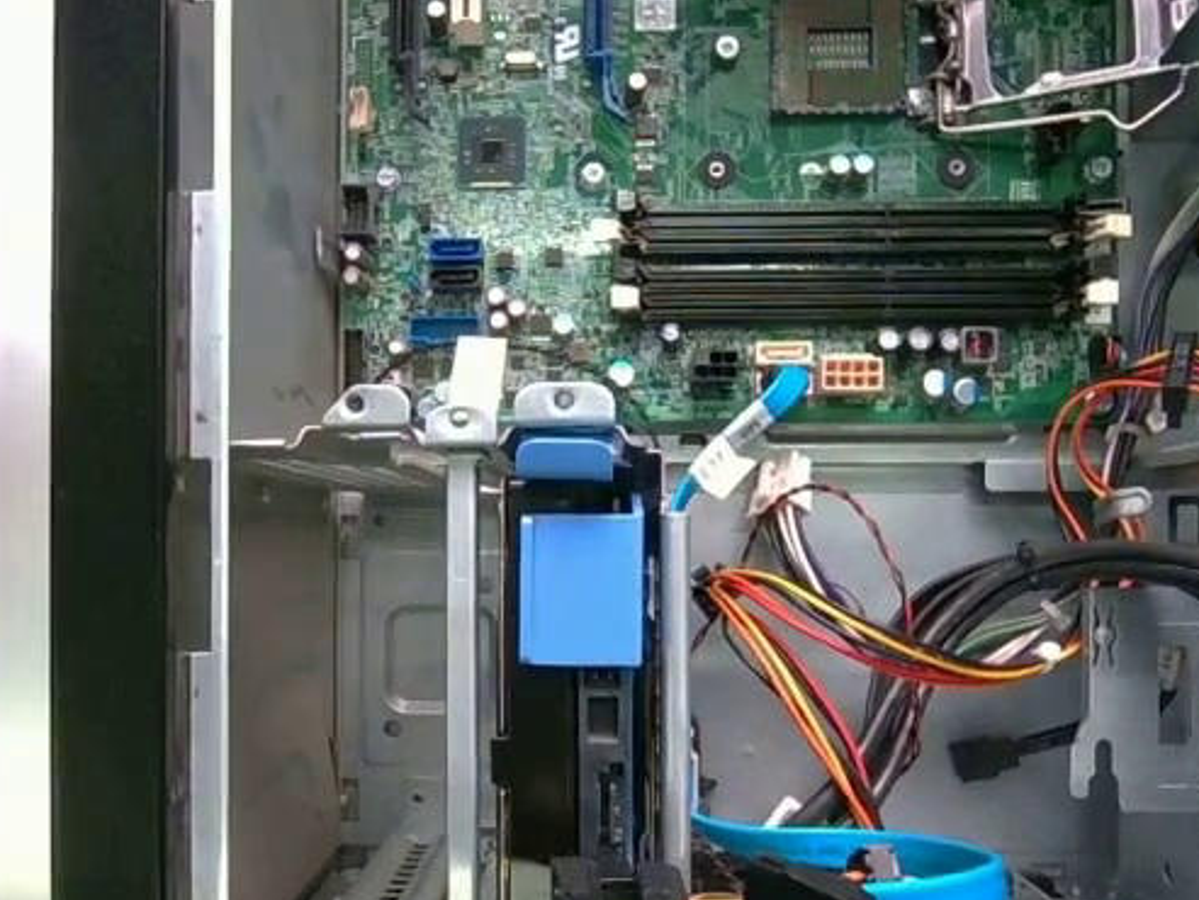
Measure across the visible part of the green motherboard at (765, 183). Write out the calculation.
True span ≈ 24.1 cm
Endpoints: (348, 183), (1117, 183)
Span in pixels = 1117 − 348 = 769 px
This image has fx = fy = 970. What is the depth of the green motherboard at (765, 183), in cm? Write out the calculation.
Depth = focal length × true span ÷ span in pixels = 970 × 24.1 ÷ 769 = 30.4 cm
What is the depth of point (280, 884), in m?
0.25
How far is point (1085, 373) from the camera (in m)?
0.30
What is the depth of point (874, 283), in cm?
29.6
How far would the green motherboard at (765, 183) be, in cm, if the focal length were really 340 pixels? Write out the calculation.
Depth = focal length × true span ÷ span in pixels = 340 × 24.1 ÷ 769 = 10.7 cm
